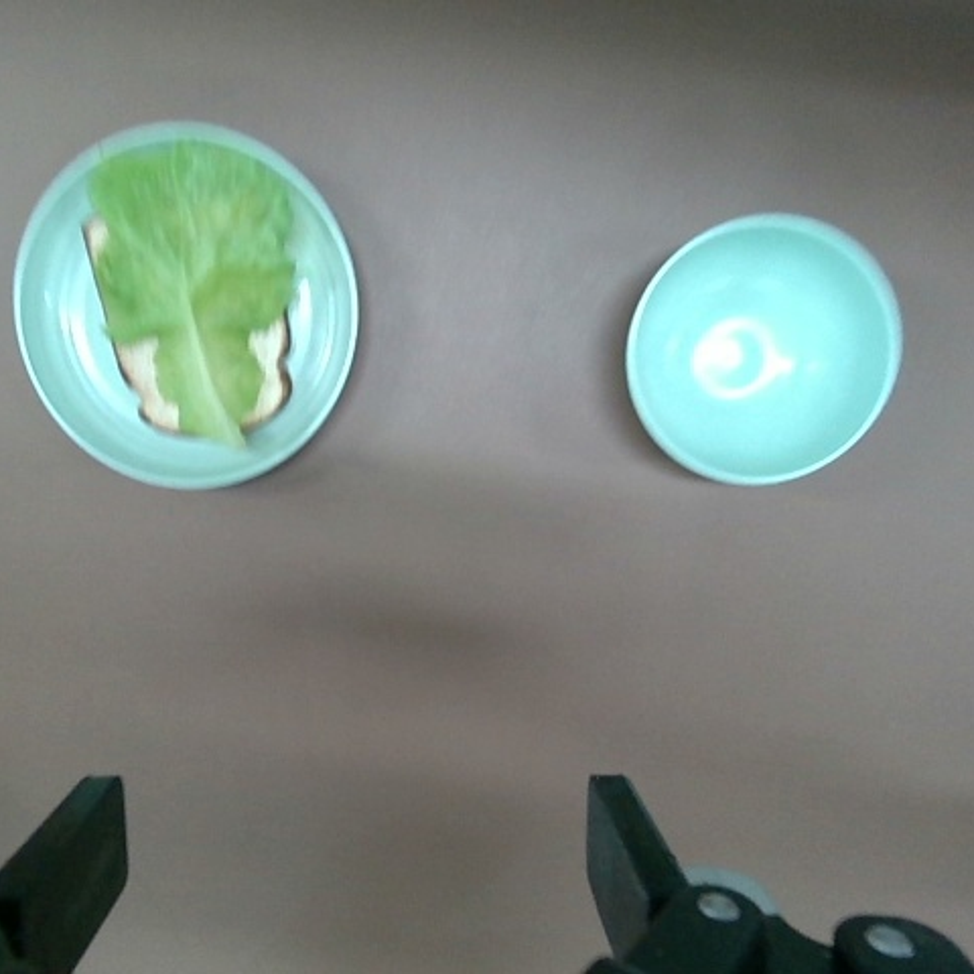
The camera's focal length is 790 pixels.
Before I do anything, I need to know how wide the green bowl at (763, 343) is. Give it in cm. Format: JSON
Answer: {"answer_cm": 13.6}
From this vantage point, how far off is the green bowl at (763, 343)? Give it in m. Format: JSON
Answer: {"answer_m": 0.438}
